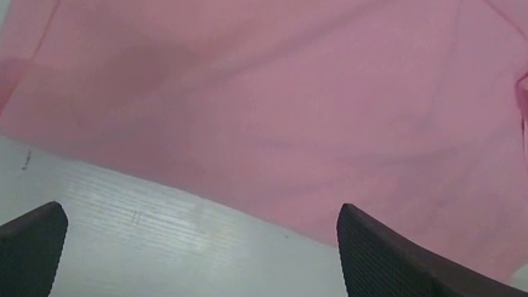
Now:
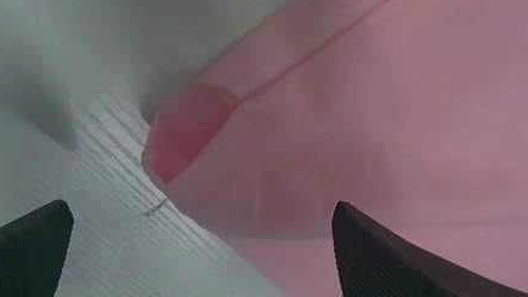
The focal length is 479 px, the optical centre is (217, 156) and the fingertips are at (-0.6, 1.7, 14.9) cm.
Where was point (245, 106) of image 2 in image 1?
[34, 61]
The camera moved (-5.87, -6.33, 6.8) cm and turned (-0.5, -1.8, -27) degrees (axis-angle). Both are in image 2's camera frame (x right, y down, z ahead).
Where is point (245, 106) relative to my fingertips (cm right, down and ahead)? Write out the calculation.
Same point in image 1: (34, 61)
Lens distortion: small
Corrected for the turn = (34, 61) rotated by (0.5, 1.8, 27) degrees = (113, -11)
Parallax in x = 113 - 245 = -132 px
Pixels from centre = 113 - 217 = -104 px
Depth = (focal length * move right - pixels from centre * move ahead) / parallax = (479 * (-5.87) - (-104) * 6.8) / (-132) = (-2811.73 - (-707.2)) / (-132) = -2104.53 / (-132) = 15.9 cm
Right of the camera = (x - centre x) * depth / focal length = (245 - 217) * 15.9 / 479 = 0.9 cm
Down from the camera = (y - centre y) * depth / focal length = (106 - 156) * 15.9 / 479 = -1.7 cm
Offset = (right, down, depth) - fingertips = (0.9, -1.7, 15.9) - (-0.6, 1.7, 14.9) = (1.5, -3.4, 1.0) cm
Between the fingers? no
